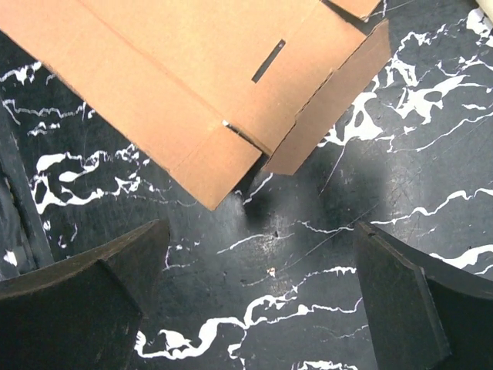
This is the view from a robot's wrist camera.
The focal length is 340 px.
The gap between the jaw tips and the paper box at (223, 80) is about 10.7 cm.
